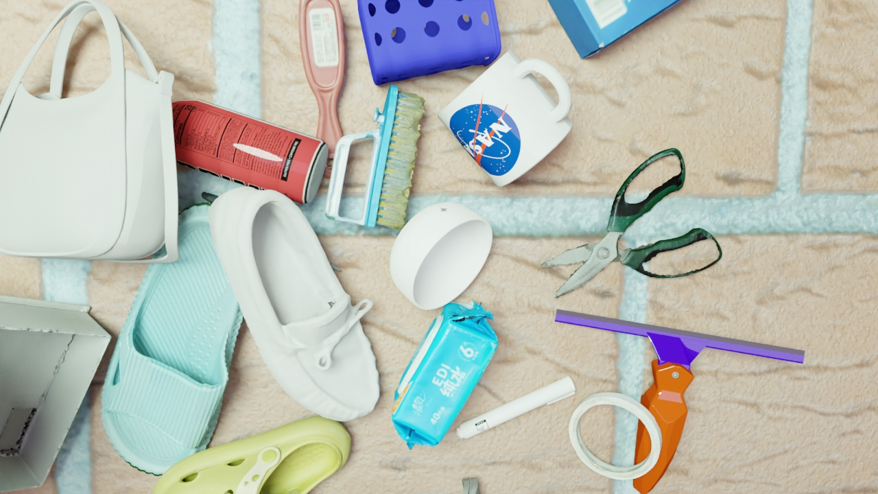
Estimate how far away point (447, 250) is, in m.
0.57
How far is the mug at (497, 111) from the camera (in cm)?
57.8
